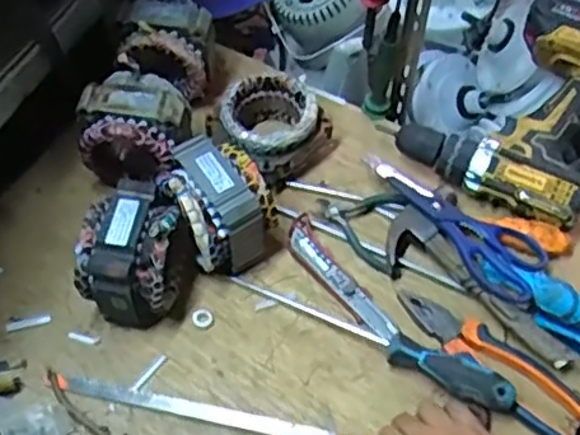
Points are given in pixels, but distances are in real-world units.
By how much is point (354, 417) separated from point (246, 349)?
117 millimetres

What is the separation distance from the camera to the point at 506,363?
0.68 metres

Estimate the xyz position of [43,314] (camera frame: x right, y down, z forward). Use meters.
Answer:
(-0.236, 0.093, 0.701)

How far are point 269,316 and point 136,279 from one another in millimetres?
140

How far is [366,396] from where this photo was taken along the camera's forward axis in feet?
2.20

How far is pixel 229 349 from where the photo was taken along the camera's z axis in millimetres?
693

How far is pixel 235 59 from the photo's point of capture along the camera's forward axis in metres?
0.88

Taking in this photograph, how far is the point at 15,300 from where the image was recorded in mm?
708

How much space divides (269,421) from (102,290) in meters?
0.19

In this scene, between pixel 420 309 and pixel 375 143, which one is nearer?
pixel 420 309

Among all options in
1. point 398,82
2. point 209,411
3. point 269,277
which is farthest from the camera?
point 398,82

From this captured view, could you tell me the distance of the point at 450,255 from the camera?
2.351ft

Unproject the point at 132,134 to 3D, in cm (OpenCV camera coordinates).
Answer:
(-15.2, -8.0, 70.4)

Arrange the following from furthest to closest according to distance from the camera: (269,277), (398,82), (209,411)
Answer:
(398,82), (269,277), (209,411)

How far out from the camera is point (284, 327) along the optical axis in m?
0.70

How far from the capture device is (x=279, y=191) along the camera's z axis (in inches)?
30.85

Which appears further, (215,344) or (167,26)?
(167,26)

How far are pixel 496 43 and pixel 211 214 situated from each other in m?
0.42

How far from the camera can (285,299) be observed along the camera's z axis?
0.72m

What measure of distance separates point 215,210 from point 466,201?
0.29m

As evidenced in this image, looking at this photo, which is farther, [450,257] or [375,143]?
[375,143]

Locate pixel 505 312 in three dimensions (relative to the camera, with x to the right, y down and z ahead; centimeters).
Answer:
(19.8, 8.7, 68.9)

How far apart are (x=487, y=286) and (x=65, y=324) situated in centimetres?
40.0
